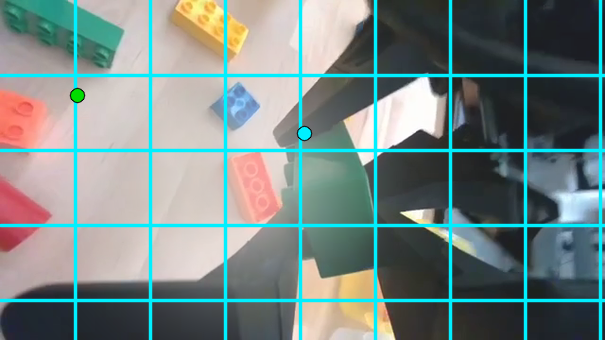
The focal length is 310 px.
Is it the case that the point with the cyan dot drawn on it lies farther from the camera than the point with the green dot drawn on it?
no
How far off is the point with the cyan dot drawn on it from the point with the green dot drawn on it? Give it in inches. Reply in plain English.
Close to 7.9 inches.
